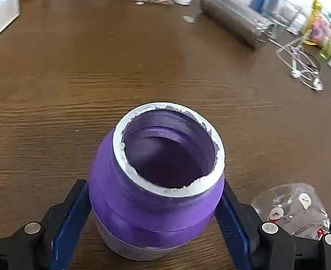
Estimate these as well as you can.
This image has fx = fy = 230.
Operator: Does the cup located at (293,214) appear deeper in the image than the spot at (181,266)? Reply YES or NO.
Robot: NO.
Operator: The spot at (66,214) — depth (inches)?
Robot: The camera is 3.3 in from the spot at (66,214).
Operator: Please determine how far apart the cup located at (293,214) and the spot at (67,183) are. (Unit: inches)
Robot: About 6.5 in, straight-line.
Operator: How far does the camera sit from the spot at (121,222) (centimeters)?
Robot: It's 8.5 cm away.
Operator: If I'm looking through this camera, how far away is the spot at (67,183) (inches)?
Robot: Its depth is about 6.4 in.
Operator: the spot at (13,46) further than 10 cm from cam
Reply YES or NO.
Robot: YES.
